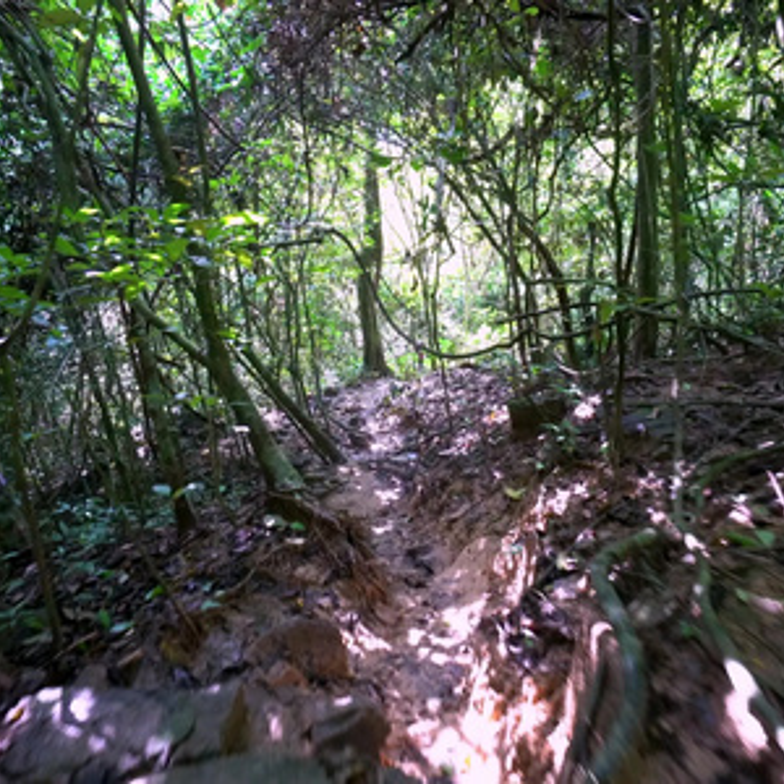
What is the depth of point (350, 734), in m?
2.289
